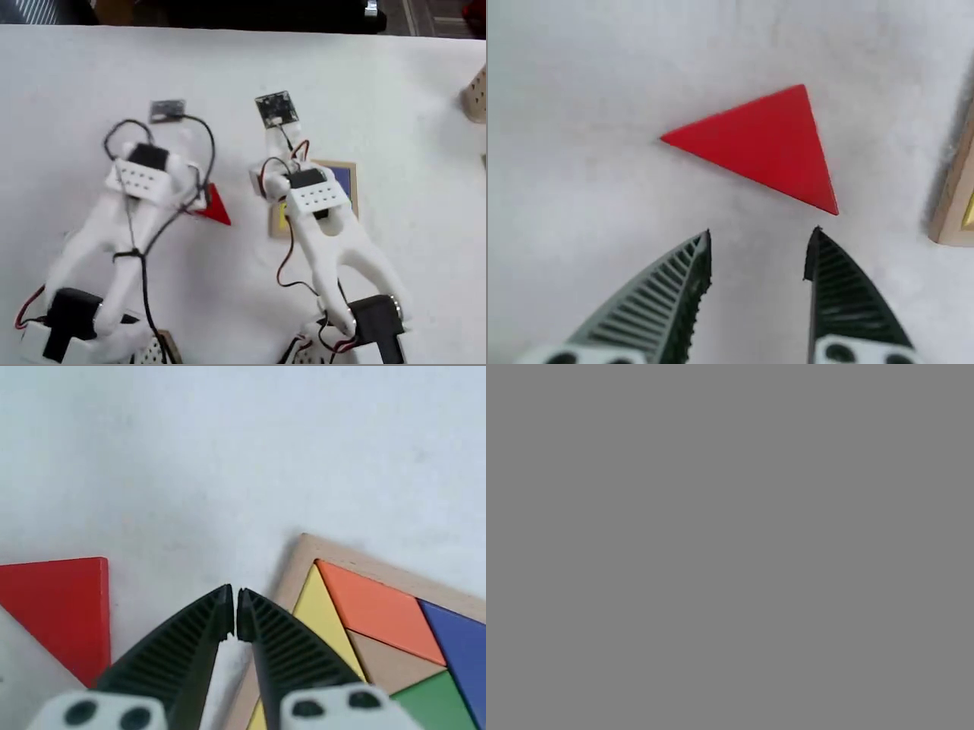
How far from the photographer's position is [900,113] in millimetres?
160

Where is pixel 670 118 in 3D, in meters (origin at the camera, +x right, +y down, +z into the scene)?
(-0.028, -0.030, 0.160)

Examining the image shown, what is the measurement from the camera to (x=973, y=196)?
0.548ft

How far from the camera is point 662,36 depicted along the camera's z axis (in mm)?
149

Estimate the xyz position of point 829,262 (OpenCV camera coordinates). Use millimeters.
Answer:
(31, 25, 109)

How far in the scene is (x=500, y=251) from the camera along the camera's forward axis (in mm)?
182

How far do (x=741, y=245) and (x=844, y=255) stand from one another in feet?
0.25

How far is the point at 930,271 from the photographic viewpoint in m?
0.18

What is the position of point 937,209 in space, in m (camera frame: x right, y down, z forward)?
(0.105, 0.013, 0.175)

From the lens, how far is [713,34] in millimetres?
150

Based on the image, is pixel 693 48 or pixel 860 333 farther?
pixel 693 48

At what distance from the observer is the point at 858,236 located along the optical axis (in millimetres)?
179

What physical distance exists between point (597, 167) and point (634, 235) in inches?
1.56

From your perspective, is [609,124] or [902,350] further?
[609,124]

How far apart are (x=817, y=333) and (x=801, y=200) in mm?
92

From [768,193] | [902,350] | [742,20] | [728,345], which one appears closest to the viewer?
[902,350]

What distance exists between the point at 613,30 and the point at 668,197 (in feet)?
0.26

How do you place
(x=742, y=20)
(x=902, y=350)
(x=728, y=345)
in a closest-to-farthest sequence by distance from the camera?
(x=902, y=350)
(x=742, y=20)
(x=728, y=345)

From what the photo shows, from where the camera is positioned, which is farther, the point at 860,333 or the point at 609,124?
the point at 609,124

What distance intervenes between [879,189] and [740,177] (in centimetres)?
7.0

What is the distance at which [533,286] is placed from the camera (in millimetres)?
189

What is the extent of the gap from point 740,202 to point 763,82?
5.9cm

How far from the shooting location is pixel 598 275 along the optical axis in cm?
18.6
